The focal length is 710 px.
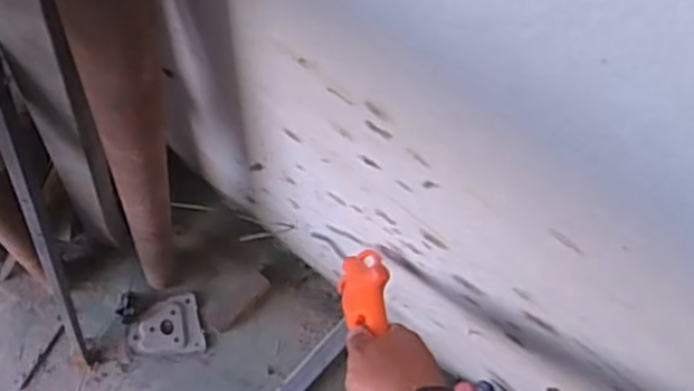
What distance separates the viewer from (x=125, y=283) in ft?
3.84

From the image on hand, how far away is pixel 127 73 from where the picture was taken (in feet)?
1.19

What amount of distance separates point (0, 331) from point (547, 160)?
1074 millimetres

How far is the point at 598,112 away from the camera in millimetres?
254

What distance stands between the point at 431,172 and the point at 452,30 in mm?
160

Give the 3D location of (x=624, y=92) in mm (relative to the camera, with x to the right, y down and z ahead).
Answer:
(87, -33, 235)

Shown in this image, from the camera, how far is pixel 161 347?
46.38 inches

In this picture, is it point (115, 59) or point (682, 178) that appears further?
point (115, 59)

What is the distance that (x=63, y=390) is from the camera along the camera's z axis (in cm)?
114.4

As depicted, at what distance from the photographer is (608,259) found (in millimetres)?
366

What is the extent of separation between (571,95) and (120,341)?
1057 mm

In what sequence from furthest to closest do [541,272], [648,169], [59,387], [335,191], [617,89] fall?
[59,387] > [335,191] > [541,272] > [648,169] > [617,89]

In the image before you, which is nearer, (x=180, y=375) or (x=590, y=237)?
(x=590, y=237)

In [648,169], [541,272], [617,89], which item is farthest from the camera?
[541,272]

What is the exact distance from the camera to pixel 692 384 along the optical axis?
454 mm

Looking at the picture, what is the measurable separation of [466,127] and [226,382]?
3.131ft

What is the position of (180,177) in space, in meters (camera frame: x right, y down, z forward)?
(-0.286, -0.032, 1.188)

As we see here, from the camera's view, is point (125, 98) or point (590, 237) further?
point (125, 98)

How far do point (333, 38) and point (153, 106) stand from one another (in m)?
0.16

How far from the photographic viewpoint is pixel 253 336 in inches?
47.27

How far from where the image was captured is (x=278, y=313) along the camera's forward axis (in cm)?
121.5

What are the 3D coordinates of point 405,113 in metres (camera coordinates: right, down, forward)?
(0.029, -0.043, 0.369)
